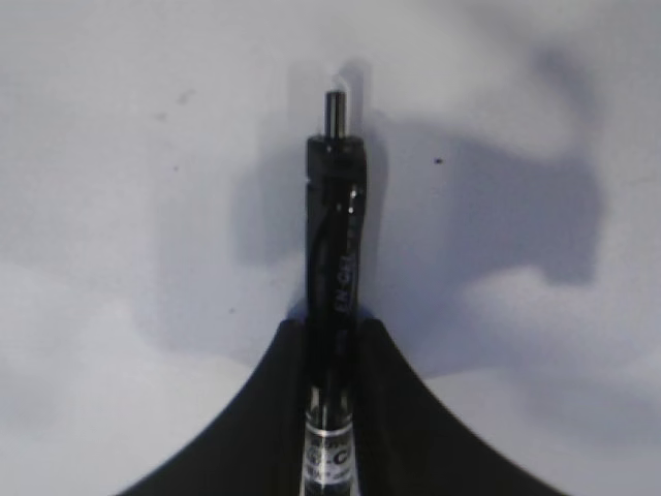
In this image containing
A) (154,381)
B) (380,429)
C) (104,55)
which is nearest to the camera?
(380,429)

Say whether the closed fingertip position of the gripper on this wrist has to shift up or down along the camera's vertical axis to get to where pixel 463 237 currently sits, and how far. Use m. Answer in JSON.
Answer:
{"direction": "up", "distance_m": 0.024}

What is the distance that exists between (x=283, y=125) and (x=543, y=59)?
0.052m

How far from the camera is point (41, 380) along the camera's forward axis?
0.427ft

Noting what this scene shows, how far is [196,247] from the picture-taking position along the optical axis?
115 millimetres

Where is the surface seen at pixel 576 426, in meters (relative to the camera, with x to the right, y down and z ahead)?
(0.059, 0.048, 0.123)

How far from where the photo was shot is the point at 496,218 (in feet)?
0.353

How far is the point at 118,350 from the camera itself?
4.93 inches

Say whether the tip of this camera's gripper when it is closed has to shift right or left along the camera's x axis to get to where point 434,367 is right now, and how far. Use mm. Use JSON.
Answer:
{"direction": "right", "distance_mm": 25}

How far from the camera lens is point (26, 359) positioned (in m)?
0.128

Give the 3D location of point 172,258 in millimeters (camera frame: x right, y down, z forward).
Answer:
(-36, 7, 116)

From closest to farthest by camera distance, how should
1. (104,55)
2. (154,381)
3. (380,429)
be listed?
(380,429) < (104,55) < (154,381)

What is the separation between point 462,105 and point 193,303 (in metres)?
0.074

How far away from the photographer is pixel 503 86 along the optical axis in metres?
0.099

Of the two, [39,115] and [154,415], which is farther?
[154,415]

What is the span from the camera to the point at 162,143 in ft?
0.352

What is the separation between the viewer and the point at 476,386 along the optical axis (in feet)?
0.399

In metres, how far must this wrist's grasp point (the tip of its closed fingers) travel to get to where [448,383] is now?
0.031

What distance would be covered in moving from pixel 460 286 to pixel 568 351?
0.098 feet

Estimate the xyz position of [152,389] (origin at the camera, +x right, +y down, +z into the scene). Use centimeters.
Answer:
(-4.5, 4.0, 12.8)

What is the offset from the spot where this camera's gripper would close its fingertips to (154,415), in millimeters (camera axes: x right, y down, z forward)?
(-44, 23, 10)

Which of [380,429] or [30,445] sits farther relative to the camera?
[30,445]

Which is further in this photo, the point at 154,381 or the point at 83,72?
the point at 154,381

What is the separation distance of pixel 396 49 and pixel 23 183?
8.5 centimetres

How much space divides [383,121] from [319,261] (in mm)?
31

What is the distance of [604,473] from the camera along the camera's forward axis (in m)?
0.128
